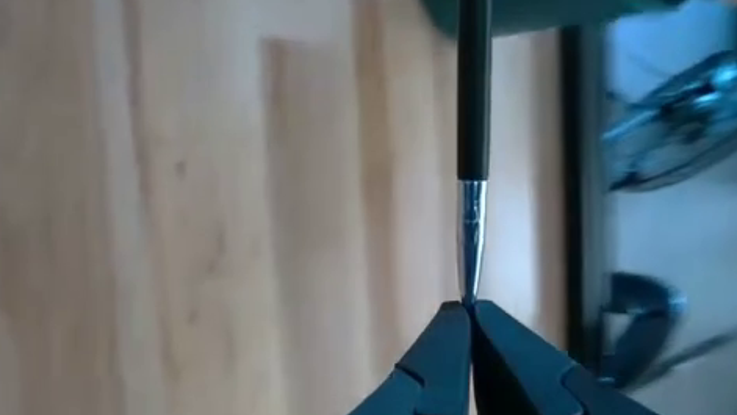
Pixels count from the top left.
Can you estimate how far the spot at pixel (523,409) is from the thin paintbrush at pixel (471,91) in metres?
=> Roughly 0.059 m.
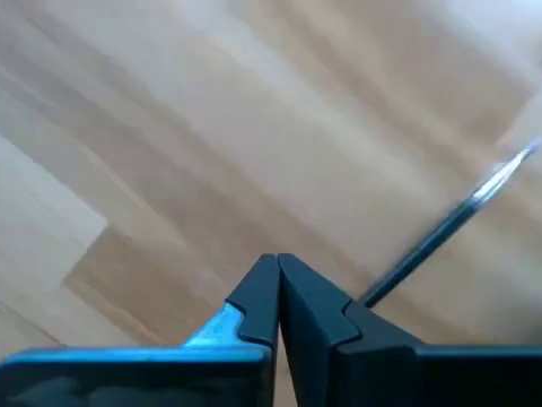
Can you estimate how far the spot at pixel (428,244) is from the brush at pixel (437,239) in metres?
=> Roughly 0.005 m.
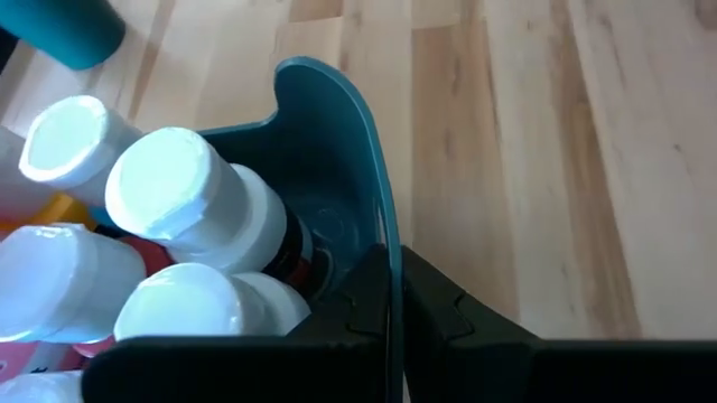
Can you estimate how far the spot at pixel (95,62) is from the small white-capped paint bottles at pixel (185,202) in metres?
=> Roughly 0.197 m.
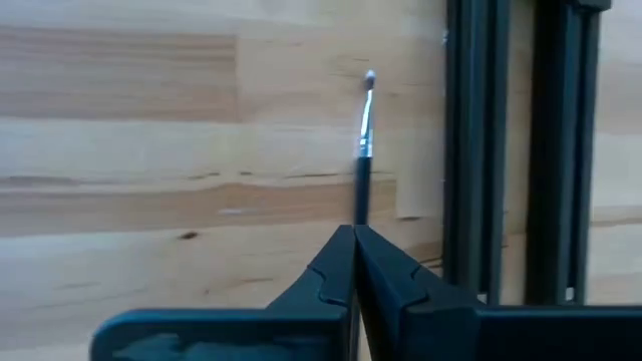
Can you estimate how far the spot at pixel (393,158) is from the paintbrush at pixel (363,150) in metres?
=> Roughly 0.016 m.
